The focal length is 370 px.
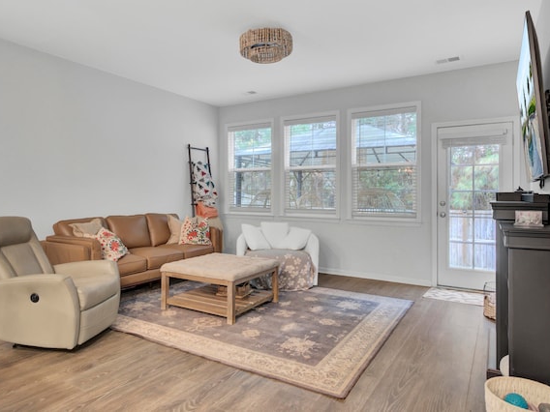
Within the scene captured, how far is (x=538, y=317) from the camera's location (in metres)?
1.62

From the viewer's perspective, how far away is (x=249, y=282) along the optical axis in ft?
13.1

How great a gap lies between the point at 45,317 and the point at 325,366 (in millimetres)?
1980

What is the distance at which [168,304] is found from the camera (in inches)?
142

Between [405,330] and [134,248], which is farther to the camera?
[134,248]

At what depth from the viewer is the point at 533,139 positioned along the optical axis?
211cm

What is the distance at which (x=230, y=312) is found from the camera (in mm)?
3183

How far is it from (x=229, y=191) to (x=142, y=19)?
349cm

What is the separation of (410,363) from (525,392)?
1086mm

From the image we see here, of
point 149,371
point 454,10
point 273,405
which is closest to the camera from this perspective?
point 273,405

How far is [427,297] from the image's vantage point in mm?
4191

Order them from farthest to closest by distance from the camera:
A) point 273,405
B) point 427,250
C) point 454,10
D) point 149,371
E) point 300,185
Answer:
point 300,185
point 427,250
point 454,10
point 149,371
point 273,405

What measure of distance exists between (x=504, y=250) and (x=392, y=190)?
9.49 feet

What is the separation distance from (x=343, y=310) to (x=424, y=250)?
1.72 meters

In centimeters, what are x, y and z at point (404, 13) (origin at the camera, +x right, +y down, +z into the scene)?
(109, -163, 315)

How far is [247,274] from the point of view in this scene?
3.33 metres

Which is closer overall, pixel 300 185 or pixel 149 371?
pixel 149 371

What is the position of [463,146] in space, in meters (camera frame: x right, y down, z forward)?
(2.25, -0.71, 4.48)

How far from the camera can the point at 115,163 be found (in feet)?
15.6

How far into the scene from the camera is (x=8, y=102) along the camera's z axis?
3682 mm

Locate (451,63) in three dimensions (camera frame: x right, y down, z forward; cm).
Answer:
(204, -165, 432)

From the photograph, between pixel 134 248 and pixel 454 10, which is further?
pixel 134 248

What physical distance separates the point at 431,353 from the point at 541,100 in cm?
185
